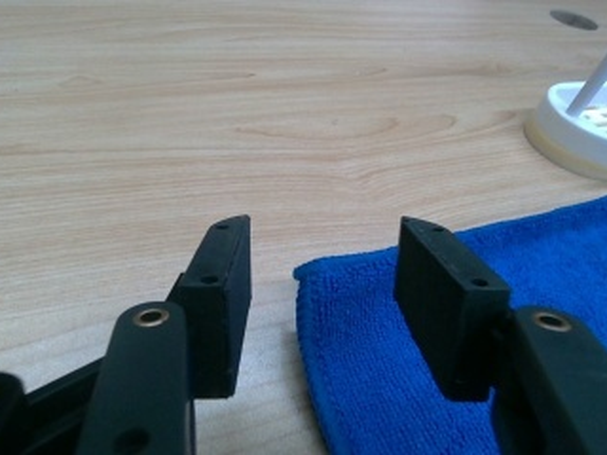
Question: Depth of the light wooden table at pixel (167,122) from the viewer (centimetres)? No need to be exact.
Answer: 22 centimetres.

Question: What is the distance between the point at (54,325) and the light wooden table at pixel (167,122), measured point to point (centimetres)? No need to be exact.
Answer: 12 centimetres.

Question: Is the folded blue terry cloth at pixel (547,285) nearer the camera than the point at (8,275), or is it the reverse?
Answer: The point at (8,275).

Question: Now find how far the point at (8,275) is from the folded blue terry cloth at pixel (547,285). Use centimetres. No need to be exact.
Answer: 21 centimetres.

